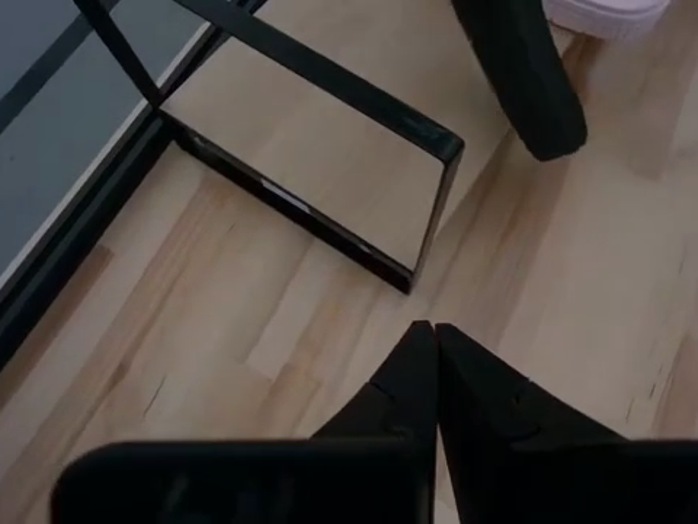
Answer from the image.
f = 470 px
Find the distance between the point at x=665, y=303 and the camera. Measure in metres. 0.305
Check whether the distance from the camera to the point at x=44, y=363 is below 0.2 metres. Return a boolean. false
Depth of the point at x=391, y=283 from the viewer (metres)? 0.315
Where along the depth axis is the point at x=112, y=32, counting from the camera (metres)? 0.262
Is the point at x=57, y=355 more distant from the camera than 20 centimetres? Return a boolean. true
